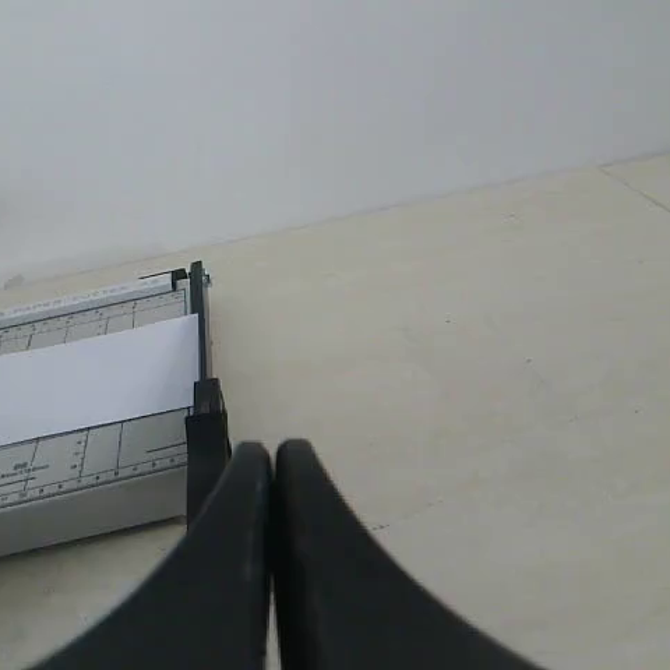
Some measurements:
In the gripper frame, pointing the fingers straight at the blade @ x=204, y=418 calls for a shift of 3.3 centimetres left and 10.3 centimetres down.
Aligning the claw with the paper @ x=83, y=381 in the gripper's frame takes 12.2 centimetres left and 13.3 centimetres down.
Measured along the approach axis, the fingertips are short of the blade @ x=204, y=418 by 20.5 centimetres.
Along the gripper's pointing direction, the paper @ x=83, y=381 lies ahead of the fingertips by 30.5 centimetres.
